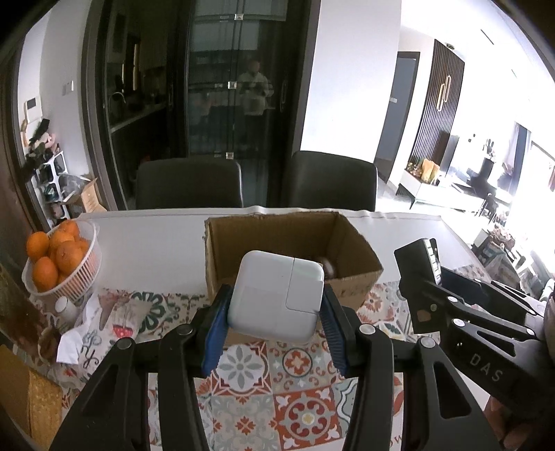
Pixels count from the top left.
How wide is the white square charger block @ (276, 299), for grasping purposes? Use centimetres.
I'd put it at 4.3 cm.
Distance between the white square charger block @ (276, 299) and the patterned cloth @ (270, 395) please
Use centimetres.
26.2 cm or so.
